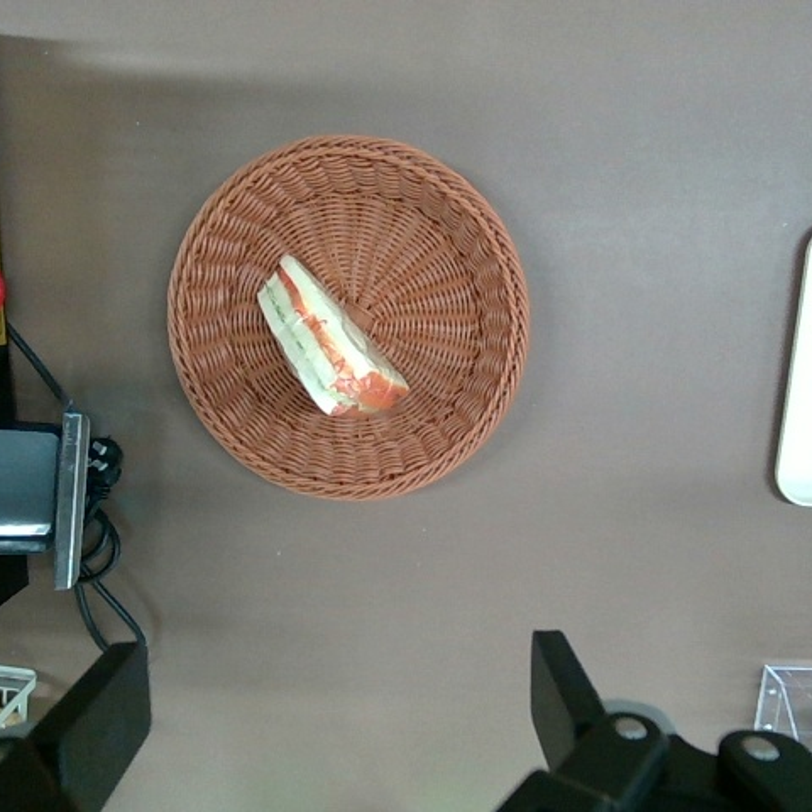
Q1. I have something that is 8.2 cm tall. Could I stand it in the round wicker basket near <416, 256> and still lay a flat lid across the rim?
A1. no

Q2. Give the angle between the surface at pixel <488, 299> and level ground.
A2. 58 deg

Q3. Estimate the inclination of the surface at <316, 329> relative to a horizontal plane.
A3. 40 deg

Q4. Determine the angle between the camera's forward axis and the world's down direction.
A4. 11 deg

